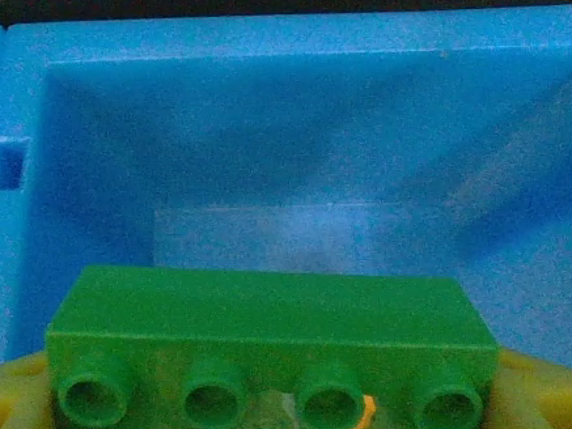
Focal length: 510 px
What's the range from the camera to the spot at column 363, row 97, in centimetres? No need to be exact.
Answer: ~13 cm.
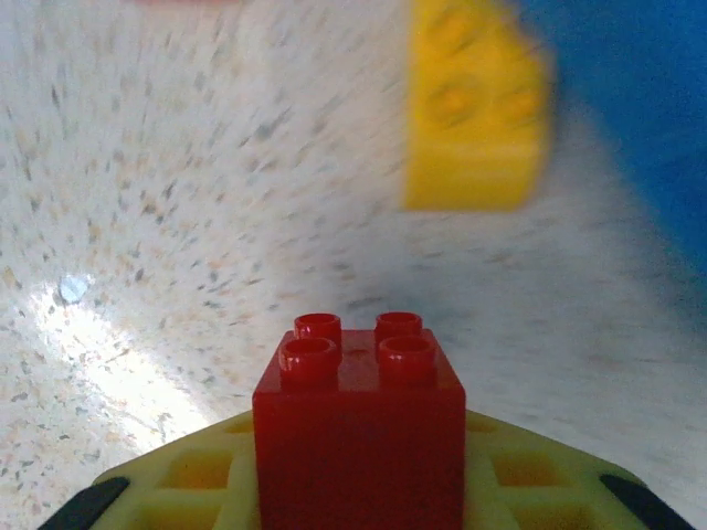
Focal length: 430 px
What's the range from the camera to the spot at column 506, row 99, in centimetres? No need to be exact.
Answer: ~10 cm.
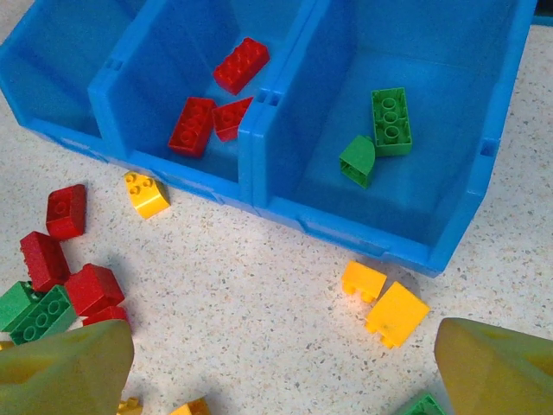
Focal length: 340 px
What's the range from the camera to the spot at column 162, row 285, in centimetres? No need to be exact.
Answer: ~34 cm.
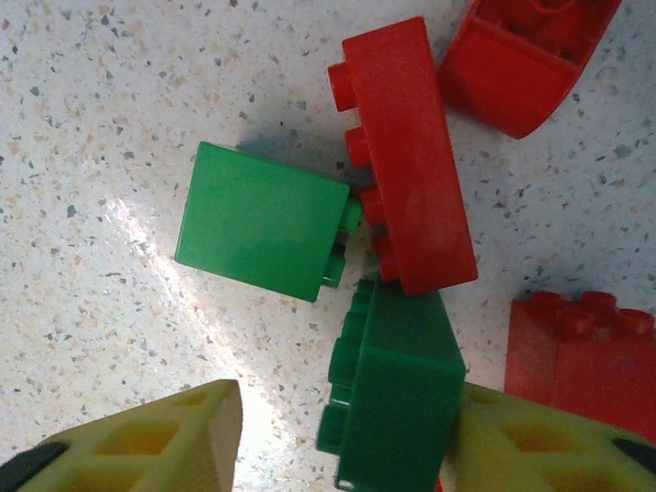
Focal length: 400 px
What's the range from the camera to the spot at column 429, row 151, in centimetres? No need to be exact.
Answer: ~9 cm.
